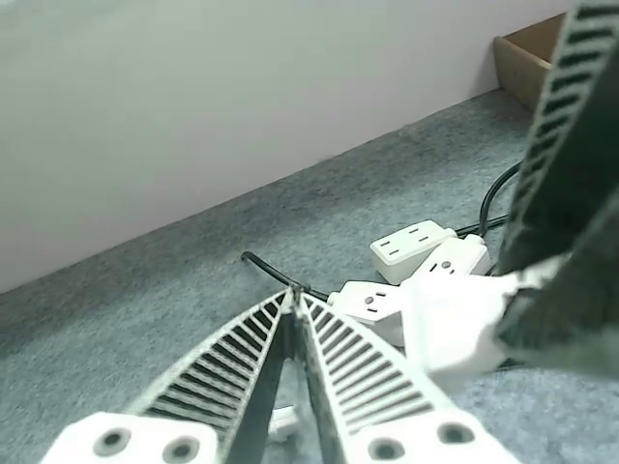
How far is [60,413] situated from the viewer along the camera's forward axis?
310mm

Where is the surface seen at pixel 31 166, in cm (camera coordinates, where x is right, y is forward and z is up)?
(-27.4, 43.1, 6.4)

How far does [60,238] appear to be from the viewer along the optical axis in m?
0.478

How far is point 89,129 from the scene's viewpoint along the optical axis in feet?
1.376

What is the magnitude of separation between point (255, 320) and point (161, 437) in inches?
1.66

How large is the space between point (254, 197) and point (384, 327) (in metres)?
0.258

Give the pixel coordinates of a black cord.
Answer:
(262, 268)

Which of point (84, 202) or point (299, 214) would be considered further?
point (84, 202)

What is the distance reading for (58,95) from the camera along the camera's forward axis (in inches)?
15.72

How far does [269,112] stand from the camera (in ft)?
1.425

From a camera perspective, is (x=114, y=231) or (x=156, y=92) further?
(x=114, y=231)

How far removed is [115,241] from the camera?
0.489 meters

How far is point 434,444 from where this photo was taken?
67mm

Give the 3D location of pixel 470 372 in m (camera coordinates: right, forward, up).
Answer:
(0.030, 0.082, -0.026)

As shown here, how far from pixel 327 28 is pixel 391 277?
9.84 inches

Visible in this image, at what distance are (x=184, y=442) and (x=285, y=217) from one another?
339mm

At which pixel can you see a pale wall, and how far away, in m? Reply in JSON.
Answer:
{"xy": [193, 116], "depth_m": 0.427}

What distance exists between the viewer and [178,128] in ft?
1.413

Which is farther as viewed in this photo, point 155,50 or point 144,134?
point 144,134
